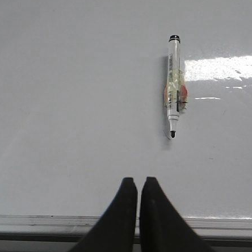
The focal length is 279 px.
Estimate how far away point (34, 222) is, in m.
0.312
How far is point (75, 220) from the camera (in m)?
0.311
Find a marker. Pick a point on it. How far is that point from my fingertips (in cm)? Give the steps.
Where the fingertips would meet: at (138, 197), depth ≈ 11.6 cm
Marker: at (173, 87), depth ≈ 34.3 cm
Ahead = object depth - fingertip depth = 34.3 - 11.6 = 22.7 cm
Right of the fingertips ≈ 4.2 cm
Down from the fingertips ≈ -7.1 cm
Distance = √(ahead² + right² + down²) = √(22.7² + 4.2² + (-7.1)²) = 24.2 cm
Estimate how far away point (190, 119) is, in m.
0.352
